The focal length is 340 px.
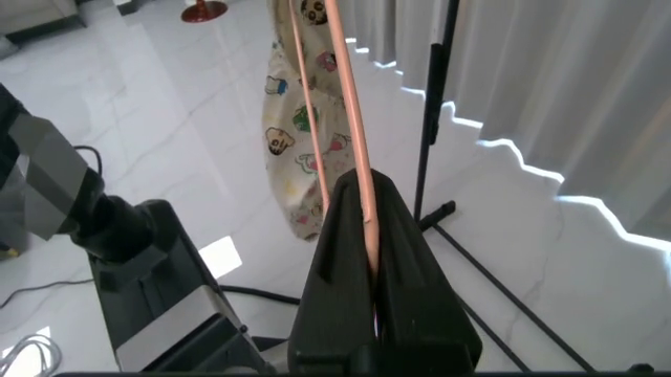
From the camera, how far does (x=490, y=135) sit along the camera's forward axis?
1.50 metres

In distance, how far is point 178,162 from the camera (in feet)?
5.48

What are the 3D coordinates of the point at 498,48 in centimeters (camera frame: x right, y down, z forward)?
(65.5, -55.1, 130.6)

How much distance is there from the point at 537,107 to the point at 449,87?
0.46 metres

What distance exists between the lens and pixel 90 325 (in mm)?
1171

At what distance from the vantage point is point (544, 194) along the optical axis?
1.33 meters

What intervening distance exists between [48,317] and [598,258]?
195.1cm

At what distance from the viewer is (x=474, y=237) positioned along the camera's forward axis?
1.25 meters

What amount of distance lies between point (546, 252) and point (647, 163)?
40.3 cm

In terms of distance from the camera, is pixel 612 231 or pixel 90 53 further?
pixel 90 53

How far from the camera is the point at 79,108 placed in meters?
2.09

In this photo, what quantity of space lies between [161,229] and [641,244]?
57.86 inches

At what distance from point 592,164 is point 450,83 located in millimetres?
714

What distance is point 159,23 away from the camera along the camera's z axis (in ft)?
9.12

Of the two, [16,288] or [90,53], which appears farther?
[90,53]

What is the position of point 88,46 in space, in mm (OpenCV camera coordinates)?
(-1911, -1131, 2642)

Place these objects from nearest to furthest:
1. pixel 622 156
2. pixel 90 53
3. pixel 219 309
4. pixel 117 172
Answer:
pixel 219 309
pixel 622 156
pixel 117 172
pixel 90 53

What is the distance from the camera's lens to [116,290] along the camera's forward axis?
1.572 feet

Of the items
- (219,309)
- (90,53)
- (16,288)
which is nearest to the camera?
(219,309)

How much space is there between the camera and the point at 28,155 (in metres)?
0.35

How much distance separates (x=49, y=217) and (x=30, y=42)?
354.0 cm

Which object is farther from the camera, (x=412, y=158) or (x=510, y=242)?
(x=412, y=158)

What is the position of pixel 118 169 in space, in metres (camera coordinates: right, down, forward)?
(-1.058, -0.102, 1.681)
